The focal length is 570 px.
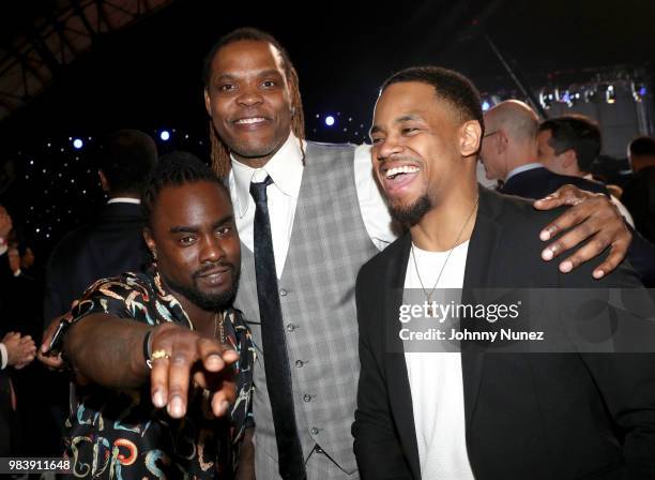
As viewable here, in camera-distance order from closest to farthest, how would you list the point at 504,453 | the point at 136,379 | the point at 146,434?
the point at 136,379 → the point at 504,453 → the point at 146,434

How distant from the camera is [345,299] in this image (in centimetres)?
190

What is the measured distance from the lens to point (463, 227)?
5.36ft

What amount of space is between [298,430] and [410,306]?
58 cm

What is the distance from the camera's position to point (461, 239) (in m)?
1.63

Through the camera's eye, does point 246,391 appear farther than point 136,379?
Yes

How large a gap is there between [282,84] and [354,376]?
3.44 ft

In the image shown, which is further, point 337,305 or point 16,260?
point 16,260

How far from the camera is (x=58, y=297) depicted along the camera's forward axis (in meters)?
2.80

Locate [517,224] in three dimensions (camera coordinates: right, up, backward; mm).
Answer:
(502, 41, -1511)

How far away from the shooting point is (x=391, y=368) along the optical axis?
159 cm

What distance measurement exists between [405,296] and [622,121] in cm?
1752

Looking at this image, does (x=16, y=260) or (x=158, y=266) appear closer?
(x=158, y=266)

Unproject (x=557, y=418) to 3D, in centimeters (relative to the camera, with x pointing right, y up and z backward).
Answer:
(54, -42, -135)

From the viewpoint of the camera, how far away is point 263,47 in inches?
79.7

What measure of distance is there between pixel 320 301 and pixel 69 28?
26.5ft

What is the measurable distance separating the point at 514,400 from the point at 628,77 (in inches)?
490

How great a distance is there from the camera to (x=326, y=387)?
187cm

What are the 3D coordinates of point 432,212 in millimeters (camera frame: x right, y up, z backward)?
(305, 79, -1653)

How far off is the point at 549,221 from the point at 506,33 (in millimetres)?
9968

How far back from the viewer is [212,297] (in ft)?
5.94

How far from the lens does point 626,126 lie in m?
16.6

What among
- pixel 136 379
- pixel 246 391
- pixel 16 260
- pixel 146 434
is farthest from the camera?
pixel 16 260
